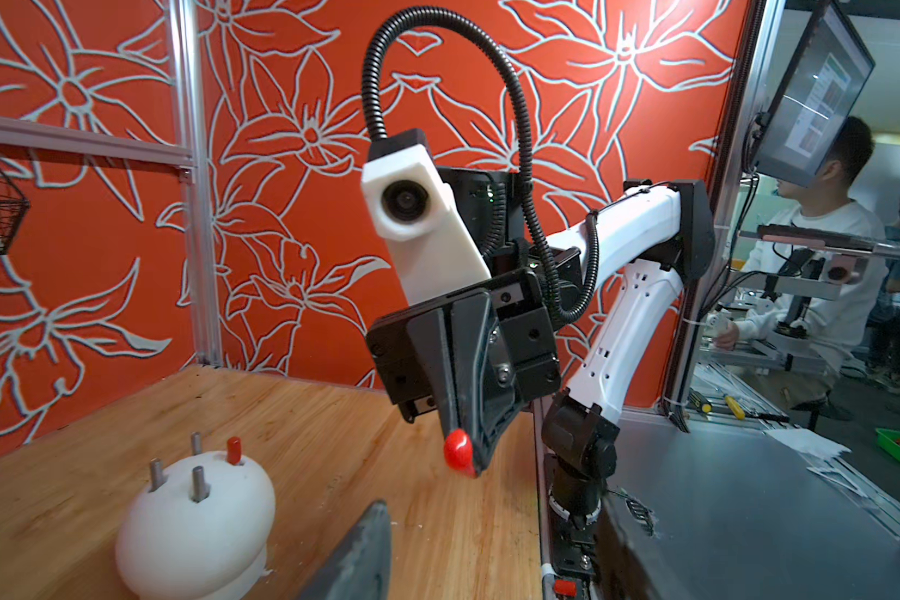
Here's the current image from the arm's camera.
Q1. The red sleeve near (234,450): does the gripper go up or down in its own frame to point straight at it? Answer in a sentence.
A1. To aim directly at the red sleeve near (234,450), the end effector must shift, in its own frame, down.

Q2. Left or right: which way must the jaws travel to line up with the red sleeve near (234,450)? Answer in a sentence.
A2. From the hand's current position, the red sleeve near (234,450) is to the left.

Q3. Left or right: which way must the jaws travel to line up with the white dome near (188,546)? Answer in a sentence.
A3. From the hand's current position, the white dome near (188,546) is to the left.

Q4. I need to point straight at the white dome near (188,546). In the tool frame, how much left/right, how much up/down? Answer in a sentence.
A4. To line the gripper up with the white dome near (188,546) in its own frame, it should move 0.253 meters left and 0.216 meters down.

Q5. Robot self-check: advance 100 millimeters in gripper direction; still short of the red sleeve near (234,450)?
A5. Yes

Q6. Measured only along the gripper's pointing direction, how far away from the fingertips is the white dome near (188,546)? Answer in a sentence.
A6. In the gripper's forward direction, the gap from the tips to the white dome near (188,546) measures 0.126 meters.

